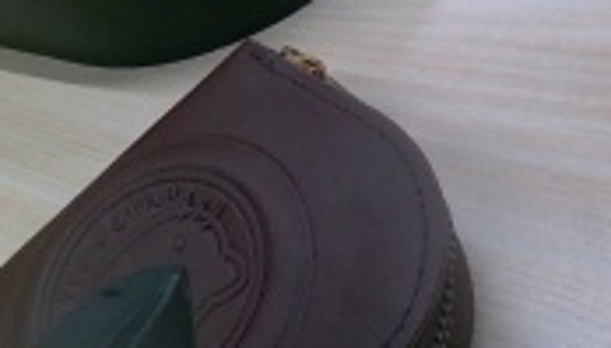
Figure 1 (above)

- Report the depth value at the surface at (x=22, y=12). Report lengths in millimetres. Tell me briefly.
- The depth is 235 mm.
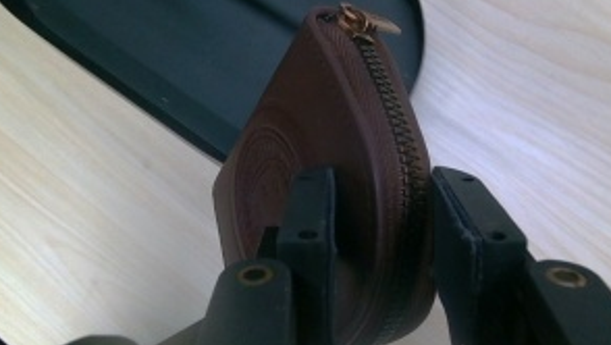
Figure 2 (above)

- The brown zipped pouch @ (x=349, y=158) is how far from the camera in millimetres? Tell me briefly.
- Estimated at 109 mm.
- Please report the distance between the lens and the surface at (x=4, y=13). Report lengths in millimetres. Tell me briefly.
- Depth: 315 mm.
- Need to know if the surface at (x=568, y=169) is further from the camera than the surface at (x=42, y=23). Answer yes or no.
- no
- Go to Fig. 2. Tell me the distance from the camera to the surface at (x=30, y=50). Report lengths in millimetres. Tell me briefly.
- It's about 311 mm away.
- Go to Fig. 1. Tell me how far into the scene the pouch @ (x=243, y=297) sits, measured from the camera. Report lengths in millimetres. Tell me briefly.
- The pouch @ (x=243, y=297) sits about 133 mm away.
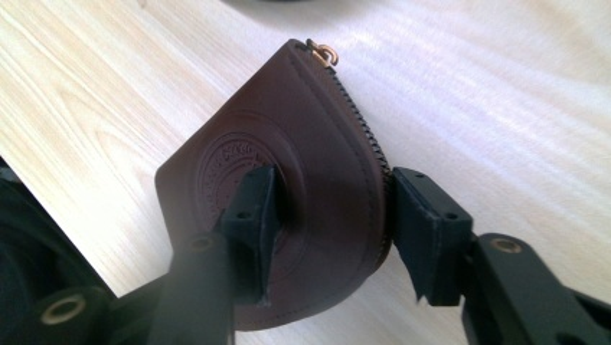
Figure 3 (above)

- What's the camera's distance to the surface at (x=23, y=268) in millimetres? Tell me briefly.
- Looks like 240 mm.
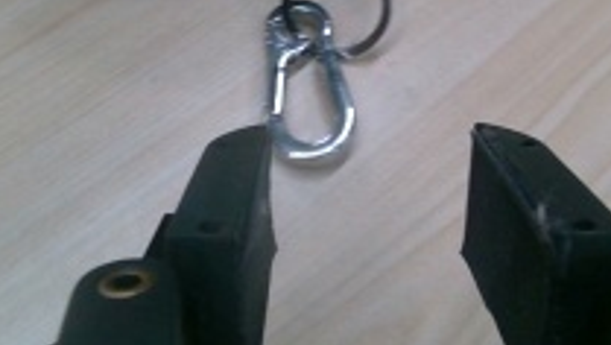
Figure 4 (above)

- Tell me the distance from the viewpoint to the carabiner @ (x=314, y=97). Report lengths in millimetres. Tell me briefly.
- 173 mm.
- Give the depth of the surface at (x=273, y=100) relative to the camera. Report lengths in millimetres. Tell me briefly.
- Estimated at 169 mm.
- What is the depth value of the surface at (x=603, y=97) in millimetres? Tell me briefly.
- The surface at (x=603, y=97) sits about 182 mm away.
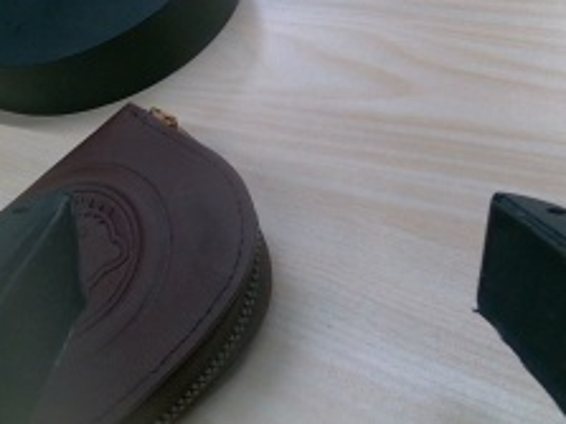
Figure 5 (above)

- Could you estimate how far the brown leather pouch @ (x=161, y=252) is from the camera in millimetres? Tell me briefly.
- It's 146 mm away.
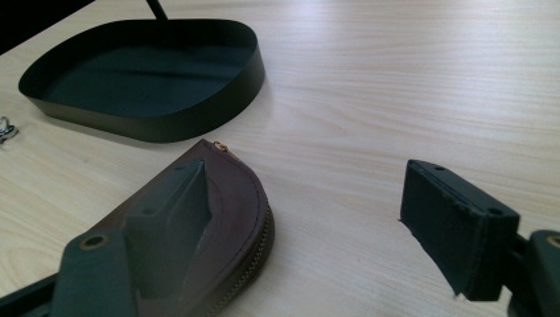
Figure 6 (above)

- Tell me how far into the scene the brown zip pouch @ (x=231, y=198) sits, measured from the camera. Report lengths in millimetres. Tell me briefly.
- It's roughly 152 mm from the lens.
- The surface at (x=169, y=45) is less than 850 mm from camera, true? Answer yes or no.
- yes
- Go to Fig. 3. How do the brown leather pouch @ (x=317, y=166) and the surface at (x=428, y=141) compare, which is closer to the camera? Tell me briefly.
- Pretty sure it's the brown leather pouch @ (x=317, y=166).
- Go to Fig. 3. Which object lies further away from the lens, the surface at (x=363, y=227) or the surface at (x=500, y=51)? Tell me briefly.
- Farther: the surface at (x=500, y=51)
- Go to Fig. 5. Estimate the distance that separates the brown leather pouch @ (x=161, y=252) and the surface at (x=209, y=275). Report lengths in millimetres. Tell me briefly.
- Around 16 mm, point to point.
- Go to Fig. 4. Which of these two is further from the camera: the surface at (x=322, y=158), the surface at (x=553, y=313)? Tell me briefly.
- Probably the surface at (x=322, y=158).
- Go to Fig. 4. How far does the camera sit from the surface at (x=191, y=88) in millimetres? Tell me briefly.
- Roughly 171 mm from the viewpoint.
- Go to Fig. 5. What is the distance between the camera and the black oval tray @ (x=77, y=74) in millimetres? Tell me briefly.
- The depth is 212 mm.
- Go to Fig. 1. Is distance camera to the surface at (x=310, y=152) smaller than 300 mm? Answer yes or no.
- yes
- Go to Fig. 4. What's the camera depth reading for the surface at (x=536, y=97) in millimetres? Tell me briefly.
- Close to 180 mm.
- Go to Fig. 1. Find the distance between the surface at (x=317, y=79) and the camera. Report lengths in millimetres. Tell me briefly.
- It's roughly 154 mm from the lens.
